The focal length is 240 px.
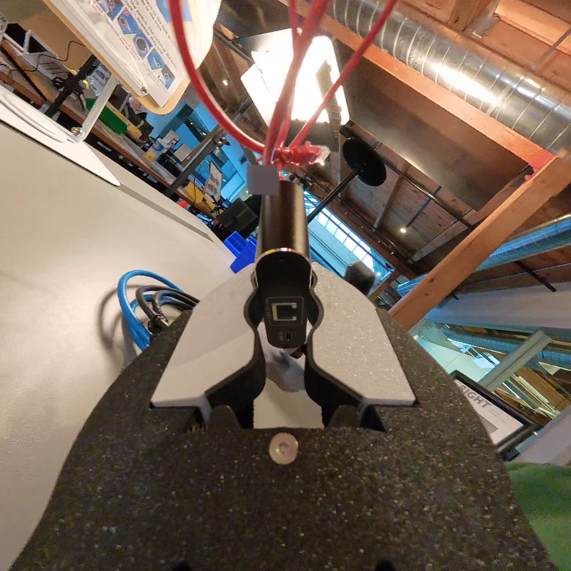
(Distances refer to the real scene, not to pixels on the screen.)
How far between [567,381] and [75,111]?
634.1cm

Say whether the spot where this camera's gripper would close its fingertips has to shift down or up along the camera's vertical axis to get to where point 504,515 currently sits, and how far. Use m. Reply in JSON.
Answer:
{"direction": "down", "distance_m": 0.053}

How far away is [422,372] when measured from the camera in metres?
0.069

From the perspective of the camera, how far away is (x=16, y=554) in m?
0.076

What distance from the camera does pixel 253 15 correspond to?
297.0 centimetres

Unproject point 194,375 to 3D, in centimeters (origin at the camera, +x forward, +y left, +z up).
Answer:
(6.9, 2.6, -2.6)

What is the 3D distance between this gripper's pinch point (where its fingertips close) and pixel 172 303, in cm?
15.4

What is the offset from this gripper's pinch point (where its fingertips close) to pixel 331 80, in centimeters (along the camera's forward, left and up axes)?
(44.5, -11.3, 49.3)

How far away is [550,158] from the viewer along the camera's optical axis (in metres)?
1.758

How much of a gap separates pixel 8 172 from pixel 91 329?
0.644ft

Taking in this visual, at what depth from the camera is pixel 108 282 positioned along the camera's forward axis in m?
0.212

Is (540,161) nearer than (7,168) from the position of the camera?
No

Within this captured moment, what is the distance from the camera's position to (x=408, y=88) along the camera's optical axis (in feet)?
7.302

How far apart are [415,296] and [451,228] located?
9.185 feet

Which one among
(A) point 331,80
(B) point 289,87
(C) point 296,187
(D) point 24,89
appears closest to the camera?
(B) point 289,87

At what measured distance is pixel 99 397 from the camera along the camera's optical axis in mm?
132

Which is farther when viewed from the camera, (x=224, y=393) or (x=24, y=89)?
(x=24, y=89)

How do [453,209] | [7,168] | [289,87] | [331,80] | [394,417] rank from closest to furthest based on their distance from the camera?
[394,417] → [289,87] → [7,168] → [331,80] → [453,209]

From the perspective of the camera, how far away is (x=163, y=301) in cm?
22.5

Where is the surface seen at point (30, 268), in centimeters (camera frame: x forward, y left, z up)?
(16.1, 17.1, 1.1)

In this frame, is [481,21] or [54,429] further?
[481,21]

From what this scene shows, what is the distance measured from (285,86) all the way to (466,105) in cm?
272.1

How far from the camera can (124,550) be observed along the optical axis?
0.123 feet

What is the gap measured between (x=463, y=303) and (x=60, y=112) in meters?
6.117

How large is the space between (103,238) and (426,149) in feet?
8.636

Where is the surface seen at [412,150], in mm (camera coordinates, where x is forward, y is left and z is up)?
(2153, -1143, 1217)

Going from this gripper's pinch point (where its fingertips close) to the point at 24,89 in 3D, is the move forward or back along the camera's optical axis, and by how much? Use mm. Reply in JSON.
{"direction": "forward", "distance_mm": 939}
